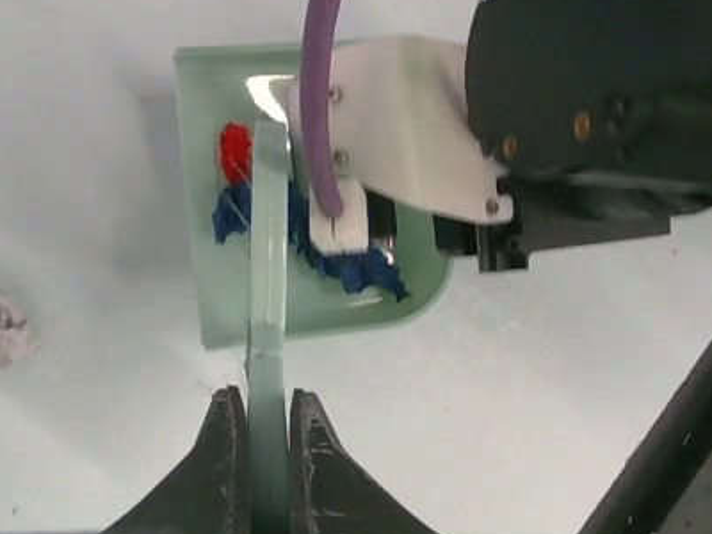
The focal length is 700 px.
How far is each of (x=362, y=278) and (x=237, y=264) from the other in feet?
0.201

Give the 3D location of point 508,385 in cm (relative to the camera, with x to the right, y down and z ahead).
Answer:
(9.0, 7.1, 42.0)

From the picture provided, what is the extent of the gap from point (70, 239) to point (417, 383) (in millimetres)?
209

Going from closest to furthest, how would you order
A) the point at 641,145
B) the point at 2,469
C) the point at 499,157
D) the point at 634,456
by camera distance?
the point at 641,145, the point at 499,157, the point at 2,469, the point at 634,456

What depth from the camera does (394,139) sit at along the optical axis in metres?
0.218

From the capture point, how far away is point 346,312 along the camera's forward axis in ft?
1.128

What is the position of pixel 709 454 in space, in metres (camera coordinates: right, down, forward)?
(0.223, 0.119, 0.454)

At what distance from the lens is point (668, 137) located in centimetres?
14.3

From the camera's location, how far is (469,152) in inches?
9.03

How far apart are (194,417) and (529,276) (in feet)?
0.697

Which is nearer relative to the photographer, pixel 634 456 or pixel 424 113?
pixel 424 113

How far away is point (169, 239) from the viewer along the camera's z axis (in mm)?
370

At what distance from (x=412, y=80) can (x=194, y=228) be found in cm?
14.3

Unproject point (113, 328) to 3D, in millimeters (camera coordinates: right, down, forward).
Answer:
(-130, 33, 360)

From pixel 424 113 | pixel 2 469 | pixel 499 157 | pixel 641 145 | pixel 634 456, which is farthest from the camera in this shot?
pixel 634 456

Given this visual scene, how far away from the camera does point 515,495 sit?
0.419m

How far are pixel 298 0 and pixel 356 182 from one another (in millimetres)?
210

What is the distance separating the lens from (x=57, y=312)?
353 mm

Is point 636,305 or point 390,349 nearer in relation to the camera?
point 390,349

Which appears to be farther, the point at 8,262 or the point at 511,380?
the point at 511,380

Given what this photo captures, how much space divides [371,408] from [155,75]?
219mm

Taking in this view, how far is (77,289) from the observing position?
14.01 inches

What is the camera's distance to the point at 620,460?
43.8 cm
